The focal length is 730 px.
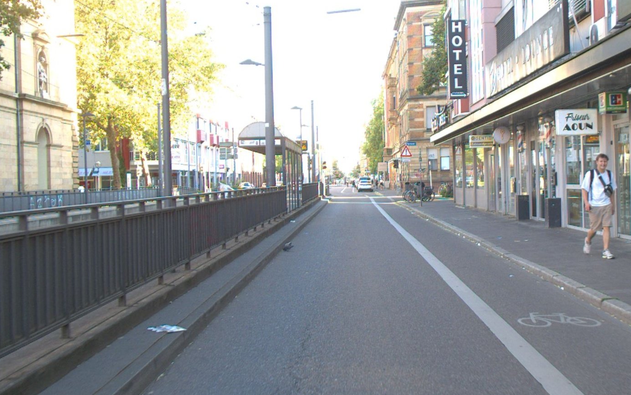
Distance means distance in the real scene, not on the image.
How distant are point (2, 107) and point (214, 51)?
24.0 metres

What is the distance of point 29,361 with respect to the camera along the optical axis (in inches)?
200

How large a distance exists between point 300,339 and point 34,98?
40.3m

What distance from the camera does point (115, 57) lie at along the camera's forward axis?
56994 mm

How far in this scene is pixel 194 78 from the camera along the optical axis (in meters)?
60.6

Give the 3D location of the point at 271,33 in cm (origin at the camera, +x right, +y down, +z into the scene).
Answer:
(-136, -487, 2293)

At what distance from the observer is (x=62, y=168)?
48.4 metres

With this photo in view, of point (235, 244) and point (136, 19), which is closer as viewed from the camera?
point (235, 244)

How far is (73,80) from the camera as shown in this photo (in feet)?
168

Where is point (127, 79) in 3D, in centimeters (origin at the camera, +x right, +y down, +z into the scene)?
(-1418, -845, 5628)

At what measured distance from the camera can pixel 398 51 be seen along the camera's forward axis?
3072 inches

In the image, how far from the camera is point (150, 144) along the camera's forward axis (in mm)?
61004

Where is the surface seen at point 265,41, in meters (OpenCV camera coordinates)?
(-1.54, -4.62, 22.84)

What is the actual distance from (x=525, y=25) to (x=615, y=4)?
9.05 metres

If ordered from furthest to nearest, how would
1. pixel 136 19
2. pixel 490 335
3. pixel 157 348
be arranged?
1. pixel 136 19
2. pixel 490 335
3. pixel 157 348

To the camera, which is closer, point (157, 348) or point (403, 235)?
point (157, 348)

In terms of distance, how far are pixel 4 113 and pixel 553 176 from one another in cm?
3186

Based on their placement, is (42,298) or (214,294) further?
(214,294)

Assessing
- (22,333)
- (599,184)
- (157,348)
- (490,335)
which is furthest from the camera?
(599,184)

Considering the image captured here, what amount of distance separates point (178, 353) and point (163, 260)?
7.15 ft

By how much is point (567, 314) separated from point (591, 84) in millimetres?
7048

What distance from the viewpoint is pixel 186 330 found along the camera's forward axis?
6941 mm

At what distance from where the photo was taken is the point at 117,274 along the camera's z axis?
275 inches
